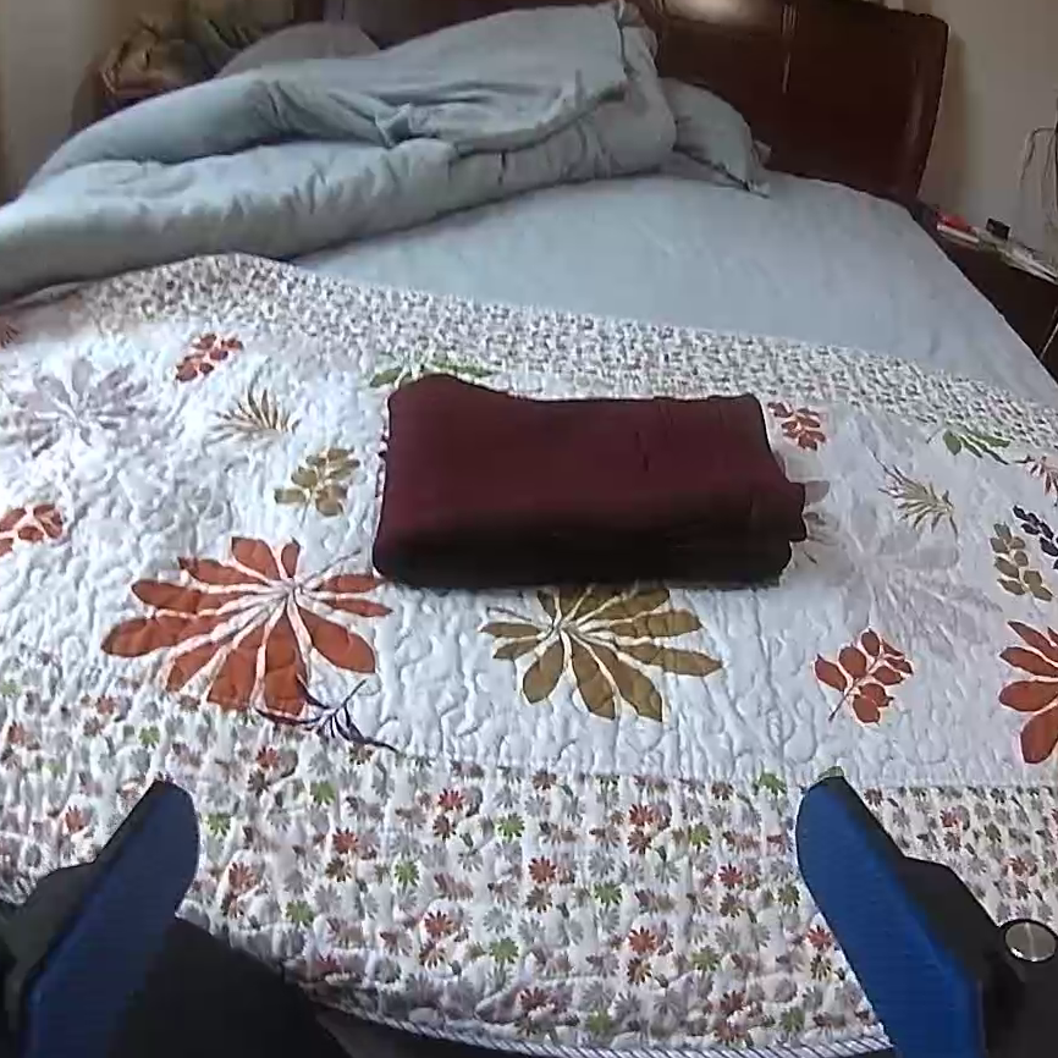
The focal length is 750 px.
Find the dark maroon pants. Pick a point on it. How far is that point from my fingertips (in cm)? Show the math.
Where the fingertips would meet: pixel (494, 767), depth ≈ 13.1 cm
Dark maroon pants: pixel (584, 497), depth ≈ 49.7 cm
Ahead = object depth − fingertip depth = 49.7 − 13.1 = 36.6 cm
Right of the fingertips ≈ 5.9 cm
Down from the fingertips ≈ -8.4 cm
Distance = √(ahead² + right² + down²) = √(36.6² + 5.9² + (-8.4)²) = 38.0 cm
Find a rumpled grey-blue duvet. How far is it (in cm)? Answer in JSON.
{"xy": [373, 130], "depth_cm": 106.3}
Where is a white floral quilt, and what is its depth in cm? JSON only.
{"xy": [252, 718], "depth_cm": 39.6}
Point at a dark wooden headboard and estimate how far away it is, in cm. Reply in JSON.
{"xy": [814, 58], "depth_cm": 152.9}
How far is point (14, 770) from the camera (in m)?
0.347
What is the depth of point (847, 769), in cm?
40.7
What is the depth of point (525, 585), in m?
0.495
